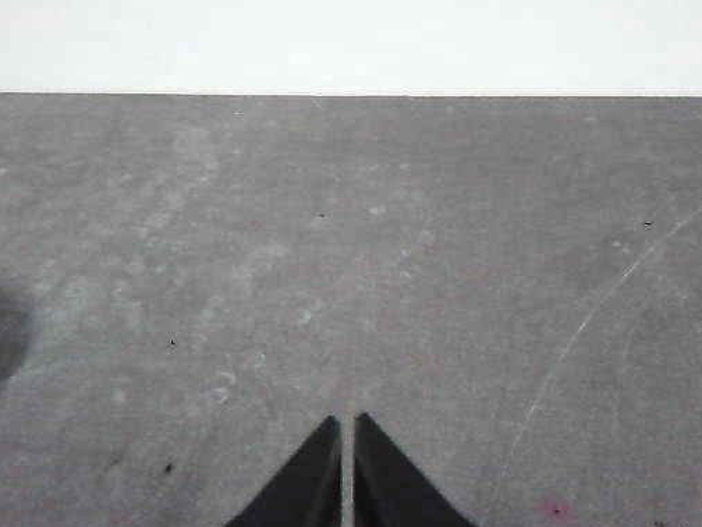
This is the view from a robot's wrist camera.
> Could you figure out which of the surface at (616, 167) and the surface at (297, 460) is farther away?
The surface at (616, 167) lies farther out.
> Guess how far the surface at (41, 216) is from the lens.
47.1 cm.
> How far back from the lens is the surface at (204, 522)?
Somewhere near 24.0 cm.
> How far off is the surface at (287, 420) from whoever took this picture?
It's 28.6 cm away.
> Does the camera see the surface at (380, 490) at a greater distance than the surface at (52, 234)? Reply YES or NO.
NO
